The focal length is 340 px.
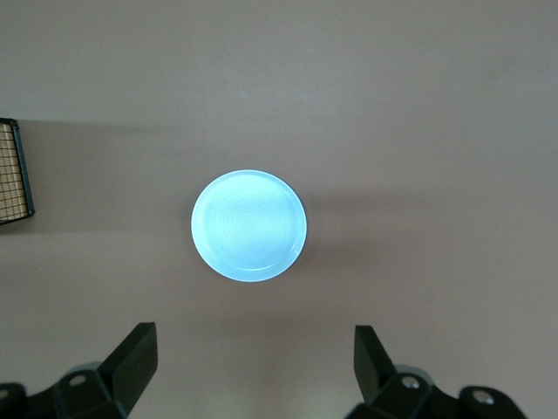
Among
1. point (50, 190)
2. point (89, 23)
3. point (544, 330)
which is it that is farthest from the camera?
point (544, 330)

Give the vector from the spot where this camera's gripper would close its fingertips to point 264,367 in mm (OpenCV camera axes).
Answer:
(-19, 226, 447)

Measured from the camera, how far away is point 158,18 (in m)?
0.49

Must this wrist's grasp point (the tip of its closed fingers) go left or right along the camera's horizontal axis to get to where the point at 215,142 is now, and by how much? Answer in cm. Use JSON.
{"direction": "left", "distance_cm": 9.2}

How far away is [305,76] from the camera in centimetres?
50.7

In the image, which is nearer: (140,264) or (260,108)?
(260,108)

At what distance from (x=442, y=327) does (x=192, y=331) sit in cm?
44.2

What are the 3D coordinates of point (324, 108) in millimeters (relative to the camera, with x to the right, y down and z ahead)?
(67, -157, 517)

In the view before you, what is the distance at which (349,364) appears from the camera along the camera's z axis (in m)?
0.61

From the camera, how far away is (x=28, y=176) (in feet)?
1.79

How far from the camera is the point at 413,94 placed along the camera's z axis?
0.51 meters

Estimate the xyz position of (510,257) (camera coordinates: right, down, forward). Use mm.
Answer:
(384, 77, 560)

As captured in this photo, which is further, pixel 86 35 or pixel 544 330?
pixel 544 330

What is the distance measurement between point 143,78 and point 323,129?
0.29 metres

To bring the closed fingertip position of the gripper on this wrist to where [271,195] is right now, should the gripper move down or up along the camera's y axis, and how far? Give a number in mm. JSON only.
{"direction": "up", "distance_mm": 83}

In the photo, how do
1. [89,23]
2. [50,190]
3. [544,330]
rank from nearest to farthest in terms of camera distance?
[89,23], [50,190], [544,330]

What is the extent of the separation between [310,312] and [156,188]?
1.099 feet

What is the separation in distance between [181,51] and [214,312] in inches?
16.78

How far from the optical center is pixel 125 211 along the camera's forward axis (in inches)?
21.88

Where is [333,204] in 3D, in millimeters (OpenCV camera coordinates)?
(85, -10, 548)

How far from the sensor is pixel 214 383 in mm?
619

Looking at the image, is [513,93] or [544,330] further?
[544,330]

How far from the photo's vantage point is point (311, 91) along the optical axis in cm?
51.2

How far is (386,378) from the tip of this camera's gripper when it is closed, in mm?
69

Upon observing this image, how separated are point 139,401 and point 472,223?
2.223 ft

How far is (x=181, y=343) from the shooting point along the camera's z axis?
0.60 meters

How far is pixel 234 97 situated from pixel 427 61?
29.4 cm
